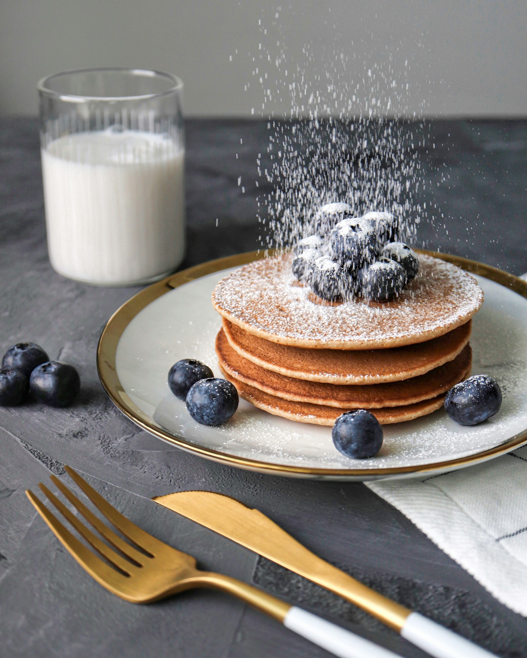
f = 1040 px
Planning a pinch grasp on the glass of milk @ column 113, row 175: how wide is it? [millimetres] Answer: 67 millimetres
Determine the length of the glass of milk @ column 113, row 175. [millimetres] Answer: 104 millimetres
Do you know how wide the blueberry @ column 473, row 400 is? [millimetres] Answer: 20 millimetres
